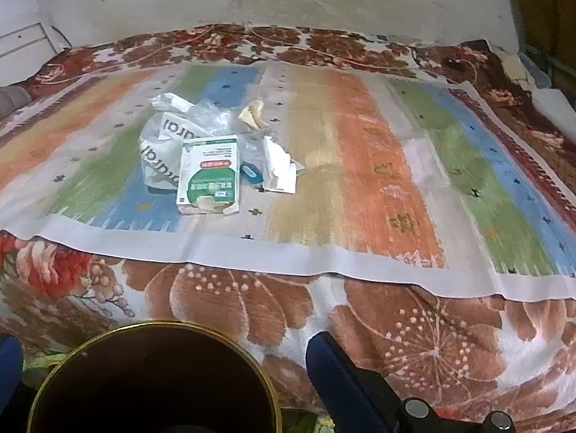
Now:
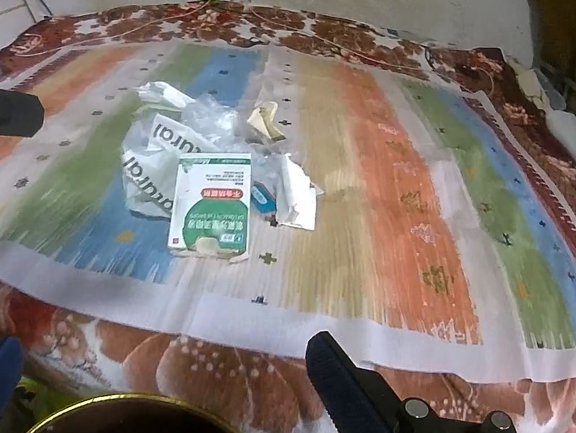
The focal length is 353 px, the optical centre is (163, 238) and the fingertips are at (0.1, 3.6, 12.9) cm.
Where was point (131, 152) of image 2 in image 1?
[146, 142]
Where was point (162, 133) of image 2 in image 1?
[170, 126]
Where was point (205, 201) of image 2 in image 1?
[203, 170]
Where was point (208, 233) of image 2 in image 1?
[206, 192]
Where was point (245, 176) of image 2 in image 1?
[232, 151]
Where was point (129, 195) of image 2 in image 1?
[146, 176]
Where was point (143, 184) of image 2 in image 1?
[157, 165]
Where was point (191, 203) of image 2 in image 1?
[193, 173]
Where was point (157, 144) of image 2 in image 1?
[166, 135]
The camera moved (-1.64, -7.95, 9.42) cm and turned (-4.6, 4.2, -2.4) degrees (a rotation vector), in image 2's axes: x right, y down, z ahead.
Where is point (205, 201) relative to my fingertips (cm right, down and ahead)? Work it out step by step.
Same point in image 1: (203, 170)
Lens distortion: small
Without the rotation = (203, 170) rotated by (4.6, -4.2, 2.4) degrees = (181, 142)
Disparity in y = 142 - 201 = -59 px
Pixels from centre = 142 - 238 = -96 px
Depth = (focal length * move down - pixels from centre * move ahead) / disparity = (353 * (-7.95) - (-96) * 9.42) / (-59) = (-2806.35 - (-904.32)) / (-59) = -1902.03 / (-59) = 32.2 cm
Right of the camera = (x - centre x) * depth / focal length = (205 - 163) * 32.2 / 353 = 3.8 cm
Down from the camera = (y - centre y) * depth / focal length = (201 - 238) * 32.2 / 353 = -3.4 cm
Offset = (right, down, depth) - fingertips = (3.8, -3.4, 32.2) - (0.1, 3.6, 12.9) = (3.7, -7.0, 19.3) cm
Would closing now pinch that exact spot? no
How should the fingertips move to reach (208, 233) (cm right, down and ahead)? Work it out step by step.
Same point in image 1: (206, 192)
Lens distortion: small
Without the rotation = (206, 192) rotated by (4.6, -4.2, 2.4) degrees = (183, 165)
Disparity in y = 165 - 233 = -68 px
Pixels from centre = 165 - 238 = -73 px
Depth = (focal length * move down - pixels from centre * move ahead) / disparity = (353 * (-7.95) - (-73) * 9.42) / (-68) = (-2806.35 - (-687.66)) / (-68) = -2118.69 / (-68) = 31.2 cm
Right of the camera = (x - centre x) * depth / focal length = (208 - 163) * 31.2 / 353 = 4.0 cm
Down from the camera = (y - centre y) * depth / focal length = (233 - 238) * 31.2 / 353 = -0.4 cm
Offset = (right, down, depth) - fingertips = (4.0, -0.4, 31.2) - (0.1, 3.6, 12.9) = (3.9, -4.0, 18.3) cm
Would closing now pinch that exact spot? no
